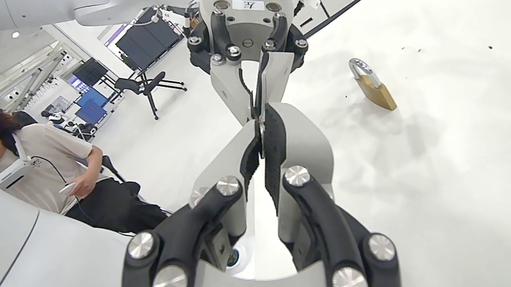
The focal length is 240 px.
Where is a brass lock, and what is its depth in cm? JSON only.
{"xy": [376, 91], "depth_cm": 24.4}
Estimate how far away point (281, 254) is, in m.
0.23
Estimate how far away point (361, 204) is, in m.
0.21
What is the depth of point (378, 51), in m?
0.32
